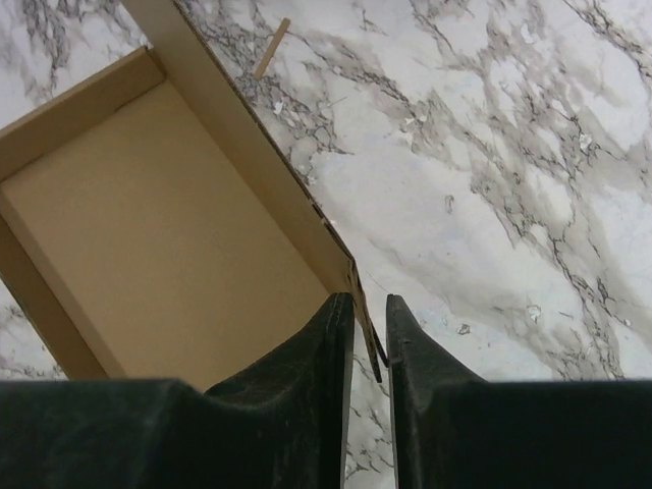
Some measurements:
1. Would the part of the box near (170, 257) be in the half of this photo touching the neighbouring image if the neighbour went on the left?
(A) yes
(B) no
A
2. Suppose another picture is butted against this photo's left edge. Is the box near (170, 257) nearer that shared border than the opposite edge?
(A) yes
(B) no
A
